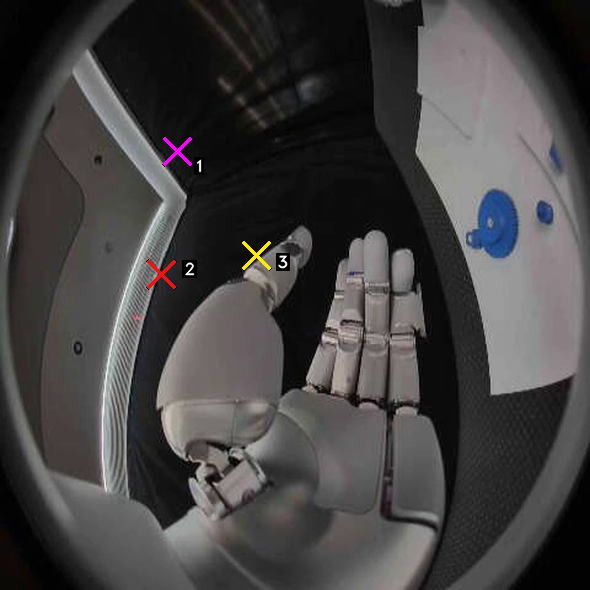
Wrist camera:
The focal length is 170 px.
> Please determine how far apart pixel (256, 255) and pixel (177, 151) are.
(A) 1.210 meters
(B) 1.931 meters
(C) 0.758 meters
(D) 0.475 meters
(A)
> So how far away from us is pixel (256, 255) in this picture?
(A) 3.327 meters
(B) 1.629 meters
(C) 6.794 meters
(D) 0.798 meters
(D)
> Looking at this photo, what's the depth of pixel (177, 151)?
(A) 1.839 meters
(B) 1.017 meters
(B)
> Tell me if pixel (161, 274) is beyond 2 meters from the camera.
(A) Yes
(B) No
(B)
